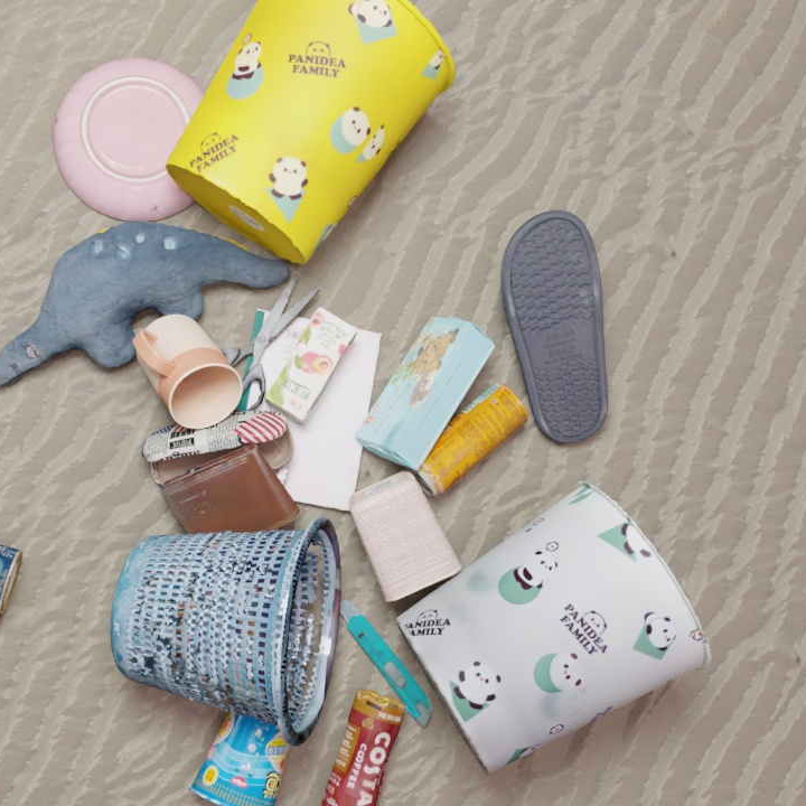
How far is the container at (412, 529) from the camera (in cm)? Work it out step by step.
Endpoints: (376, 482), (426, 588)
Real size ≈ 12.8 cm
Size in pixels = √((426 - 376)² + (588 - 482)²) = 117 px
Focal length ≈ 1030 px
Distance = focal length × real size / size in pixels = 1030 × 12.8 / 117 = 112.7 cm
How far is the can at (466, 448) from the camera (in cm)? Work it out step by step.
Endpoints: (419, 479), (516, 395)
Real size ≈ 14.6 cm
Size in pixels = √((516 - 419)² + (479 - 395)²) = 128 px
Distance = focal length × real size / size in pixels = 1030 × 14.6 / 128 = 117.5 cm
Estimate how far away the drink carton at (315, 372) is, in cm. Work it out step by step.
Endpoints: (329, 311), (273, 405)
Real size ≈ 12.3 cm
Size in pixels = √((329 - 273)² + (405 - 311)²) = 109 px
Distance = focal length × real size / size in pixels = 1030 × 12.3 / 109 = 116.2 cm
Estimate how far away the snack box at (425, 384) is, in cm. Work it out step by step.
Endpoints: (469, 321), (380, 458)
Real size ≈ 18.3 cm
Size in pixels = √((469 - 380)² + (458 - 321)²) = 163 px
Distance = focal length × real size / size in pixels = 1030 × 18.3 / 163 = 115.6 cm
